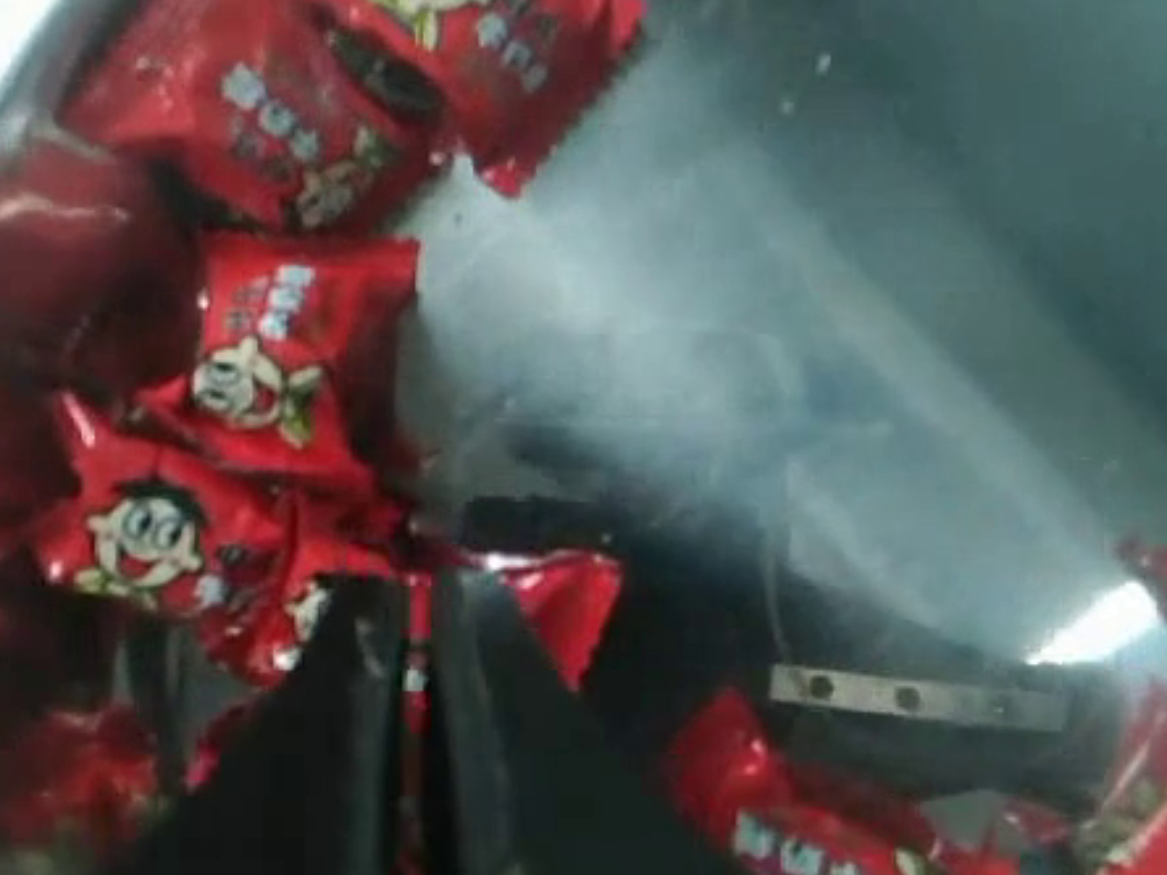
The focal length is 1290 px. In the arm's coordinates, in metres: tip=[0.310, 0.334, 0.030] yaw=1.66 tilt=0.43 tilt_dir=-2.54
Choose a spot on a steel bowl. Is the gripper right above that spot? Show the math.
Steel bowl: pixel (879, 290)
Going straight down, the gripper lands at: (484, 589)
Error right in the picture ≈ 0.045 m
Error up in the picture ≈ 0.036 m
Picture right, in the arm's axes = (cos(yaw), sin(yaw)) = (cos(1.66), sin(1.66)) = (-0.089, 0.996)
Picture up, in the arm's axes = (-sin(yaw), cos(yaw)) = (-0.996, -0.089)
Move = error right × picture right + error up × picture up = 0.045 × (-0.089, 0.996) + 0.036 × (-0.996, -0.089) = (-0.040, 0.042) m
New position = tip + move = (0.310, 0.334) + (-0.040, 0.042) = (0.270, 0.376) m
Length of the move = √((-0.040)² + 0.042²) = 0.058 m
Lined up (within 0.02 m)? 0.058 ≥ 0.02, so no
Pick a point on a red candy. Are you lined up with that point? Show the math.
Red candy: pixel (224, 80)
Going straight down, the gripper lands at: (484, 589)
Error right in the picture ≈ -0.025 m
Error up in the picture ≈ 0.057 m
Picture right, in the arm's axes = (cos(yaw), sin(yaw)) = (cos(1.66), sin(1.66)) = (-0.089, 0.996)
Picture up, in the arm's axes = (-sin(yaw), cos(yaw)) = (-0.996, -0.089)
Move = error right × picture right + error up × picture up = -0.025 × (-0.089, 0.996) + 0.057 × (-0.996, -0.089) = (-0.055, -0.030) m
New position = tip + move = (0.310, 0.334) + (-0.055, -0.030) = (0.255, 0.304) m
Length of the move = √((-0.055)² + (-0.030)²) = 0.063 m
Lined up (within 0.02 m)? 0.063 ≥ 0.02, so no
